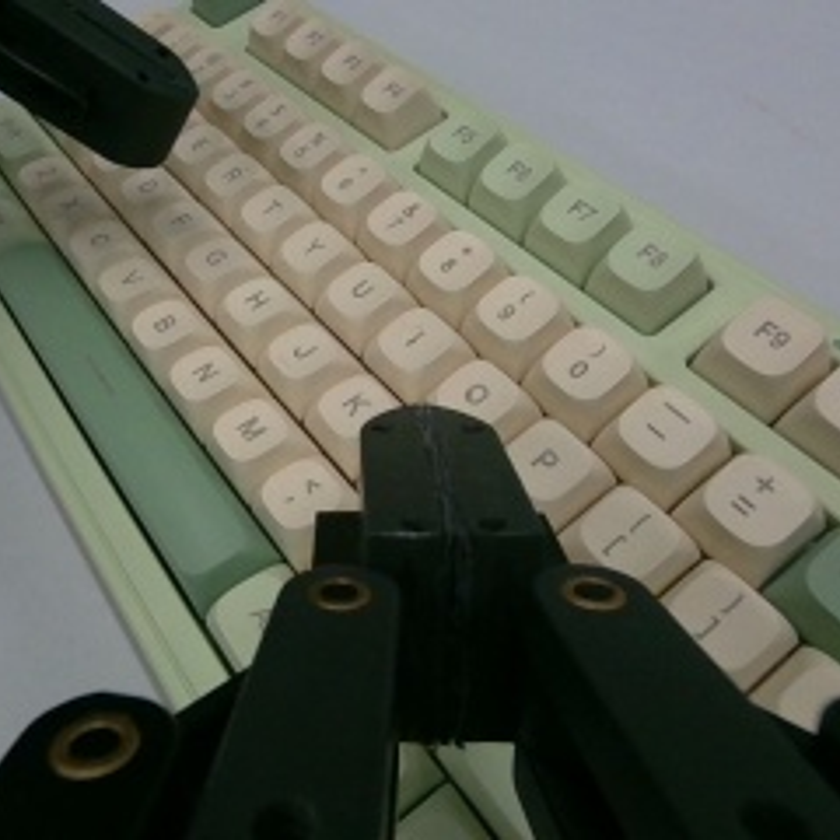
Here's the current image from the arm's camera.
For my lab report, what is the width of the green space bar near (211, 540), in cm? 1.6cm.
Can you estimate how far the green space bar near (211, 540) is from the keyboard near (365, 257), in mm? 77mm.
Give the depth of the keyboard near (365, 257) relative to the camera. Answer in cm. 17.7cm.
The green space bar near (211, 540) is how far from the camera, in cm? 13.8cm.
